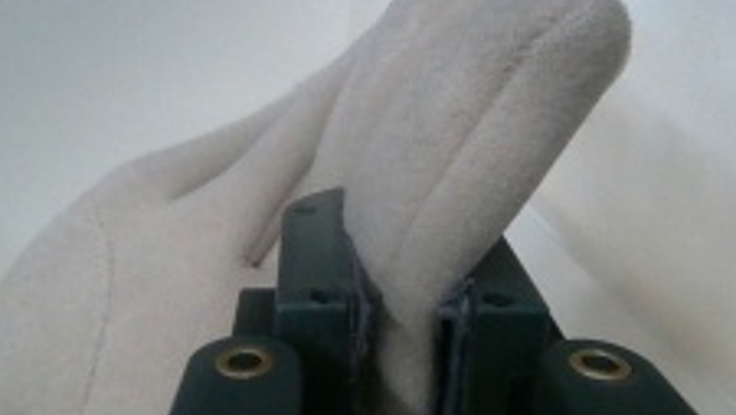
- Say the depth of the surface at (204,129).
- 240mm
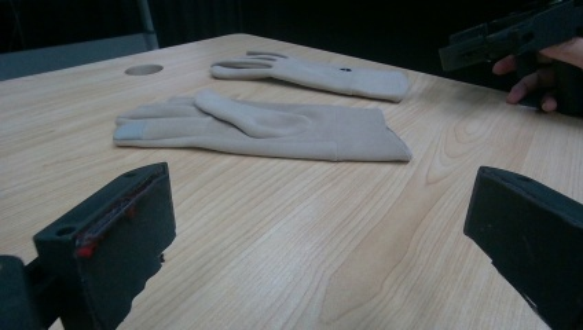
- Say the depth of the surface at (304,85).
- 365mm
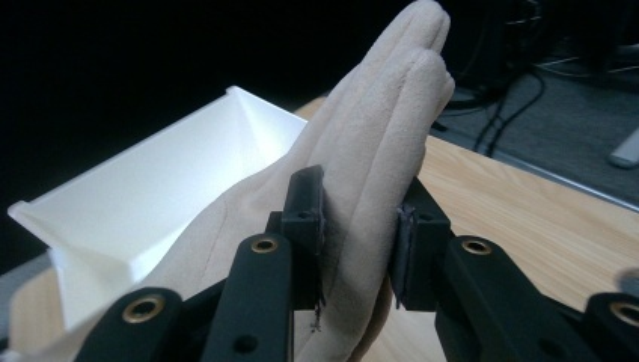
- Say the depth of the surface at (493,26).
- 1247mm
